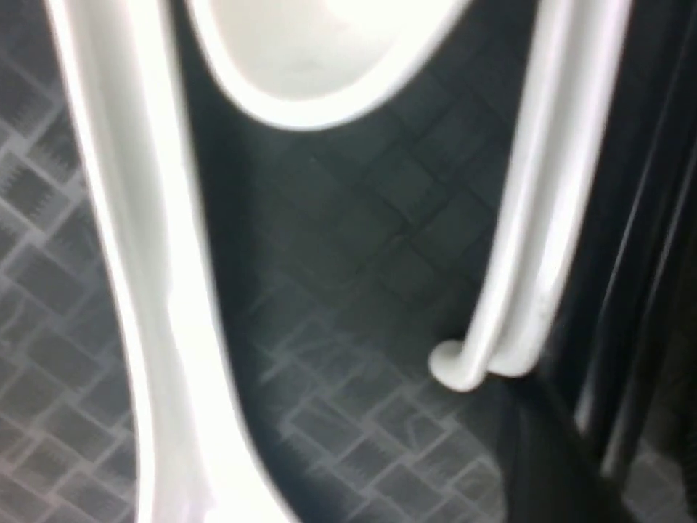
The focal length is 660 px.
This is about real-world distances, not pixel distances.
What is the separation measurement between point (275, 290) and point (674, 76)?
0.070 m

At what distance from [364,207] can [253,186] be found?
0.059ft

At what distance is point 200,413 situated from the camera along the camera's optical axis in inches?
4.39

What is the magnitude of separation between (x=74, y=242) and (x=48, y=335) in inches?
0.75

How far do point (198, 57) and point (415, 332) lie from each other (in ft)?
0.190

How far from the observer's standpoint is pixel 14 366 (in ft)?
0.389

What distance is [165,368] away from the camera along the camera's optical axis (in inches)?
4.18

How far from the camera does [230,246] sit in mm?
108

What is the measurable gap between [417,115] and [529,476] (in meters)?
0.054

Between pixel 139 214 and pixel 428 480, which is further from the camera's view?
pixel 428 480

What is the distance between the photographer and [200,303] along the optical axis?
10.3cm

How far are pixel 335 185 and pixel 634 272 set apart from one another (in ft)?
0.164

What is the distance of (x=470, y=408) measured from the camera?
122mm

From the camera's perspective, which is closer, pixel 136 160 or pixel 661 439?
pixel 136 160

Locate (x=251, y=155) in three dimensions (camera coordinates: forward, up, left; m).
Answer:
(0.102, 0.016, 0.015)

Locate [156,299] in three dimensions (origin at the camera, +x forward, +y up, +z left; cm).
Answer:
(10.2, -0.6, 3.0)

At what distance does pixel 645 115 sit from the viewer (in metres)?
0.097

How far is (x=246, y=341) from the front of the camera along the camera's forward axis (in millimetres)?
118

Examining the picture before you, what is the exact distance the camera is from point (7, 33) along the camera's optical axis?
0.320 ft

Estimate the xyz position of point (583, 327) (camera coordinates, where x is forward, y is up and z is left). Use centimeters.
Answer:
(11.1, -1.1, -4.0)
